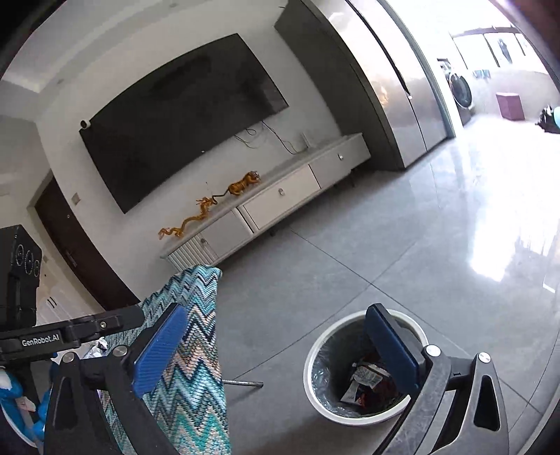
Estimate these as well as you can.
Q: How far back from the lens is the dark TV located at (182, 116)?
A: Approx. 128.2 cm.
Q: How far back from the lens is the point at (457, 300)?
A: Approx. 51.6 cm.
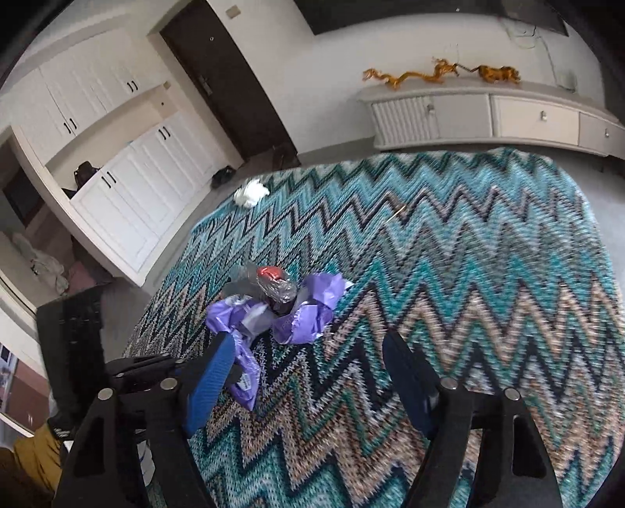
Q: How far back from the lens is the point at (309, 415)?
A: Approx. 14.5 cm.
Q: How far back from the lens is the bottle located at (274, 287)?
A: Approx. 19.4 cm.
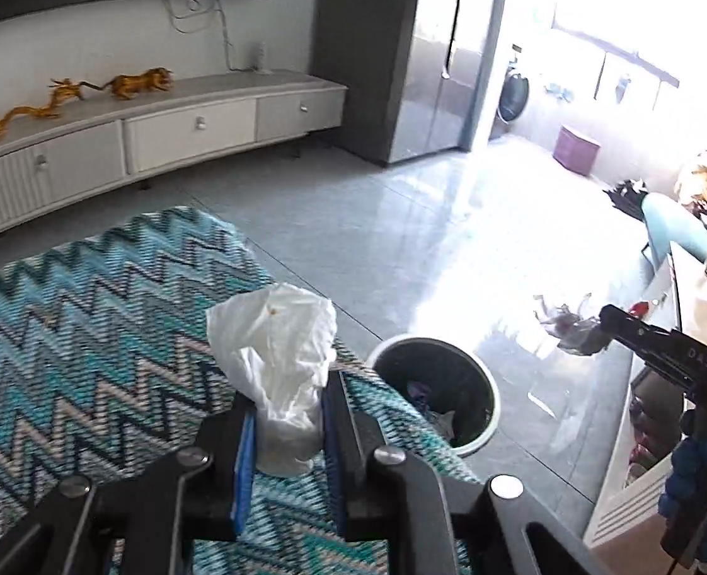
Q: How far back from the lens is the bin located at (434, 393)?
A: Approx. 73.2 cm.
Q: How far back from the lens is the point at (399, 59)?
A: Approx. 160.5 cm.
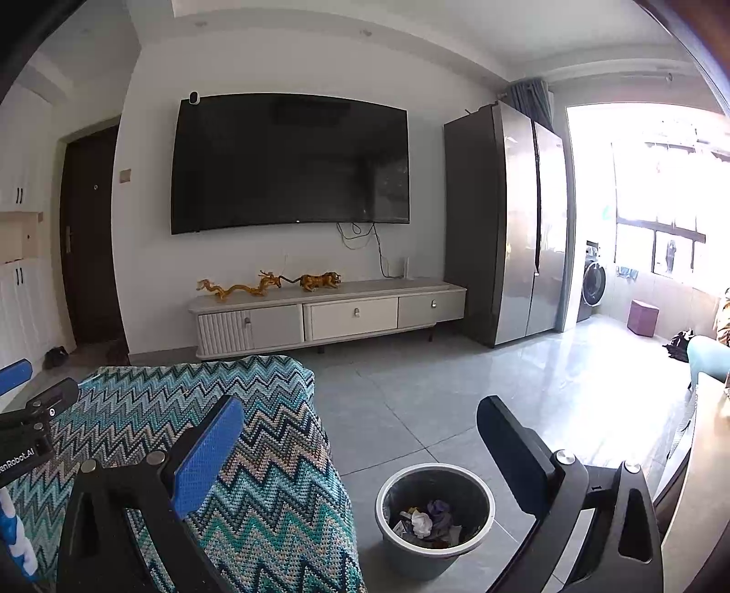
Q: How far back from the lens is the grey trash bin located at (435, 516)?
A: Approx. 50.9 cm.
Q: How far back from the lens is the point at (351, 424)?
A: Approx. 111.5 cm.
